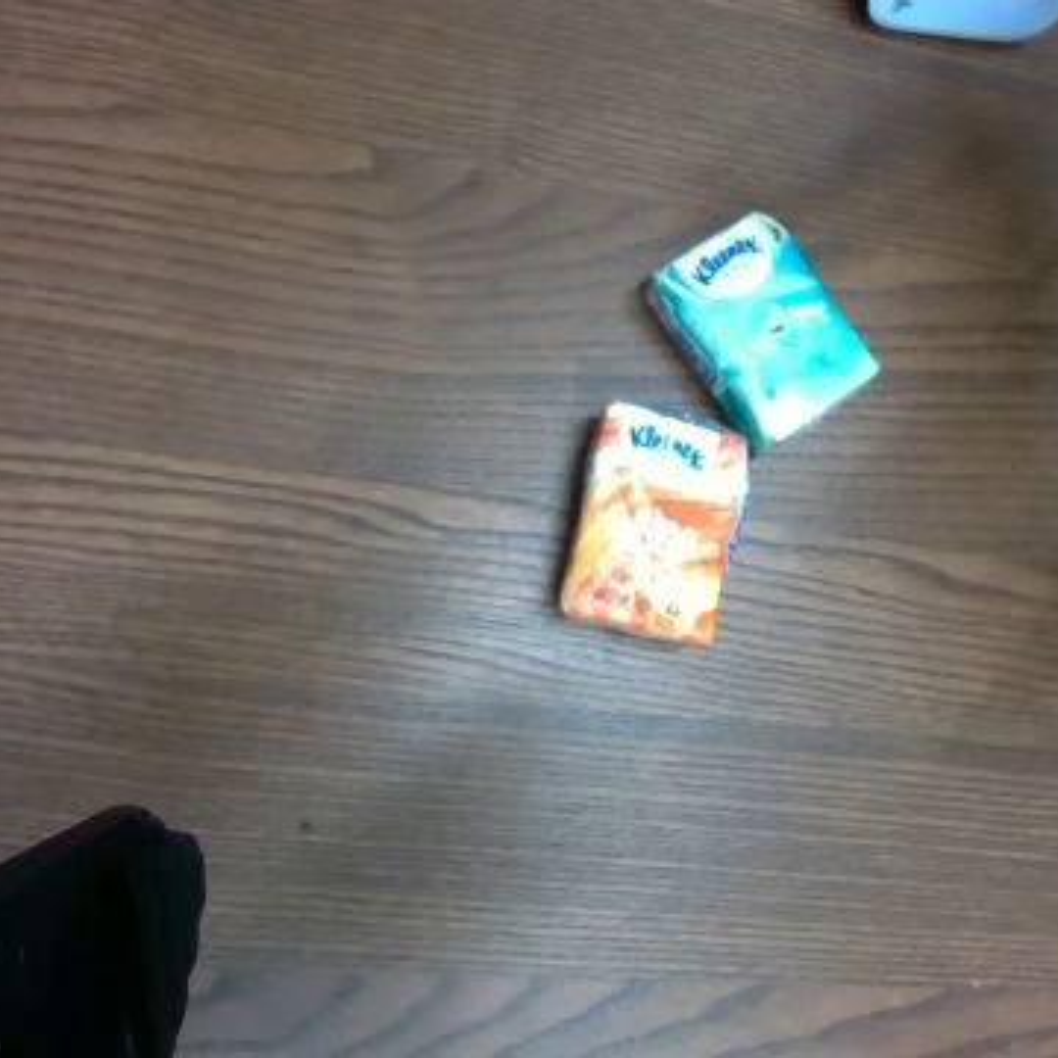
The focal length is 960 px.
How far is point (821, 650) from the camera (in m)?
0.357
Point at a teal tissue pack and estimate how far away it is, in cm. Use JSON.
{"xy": [742, 304], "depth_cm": 33.8}
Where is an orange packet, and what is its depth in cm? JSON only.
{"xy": [665, 495], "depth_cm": 31.9}
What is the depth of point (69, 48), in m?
0.325
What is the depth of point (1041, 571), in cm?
38.2
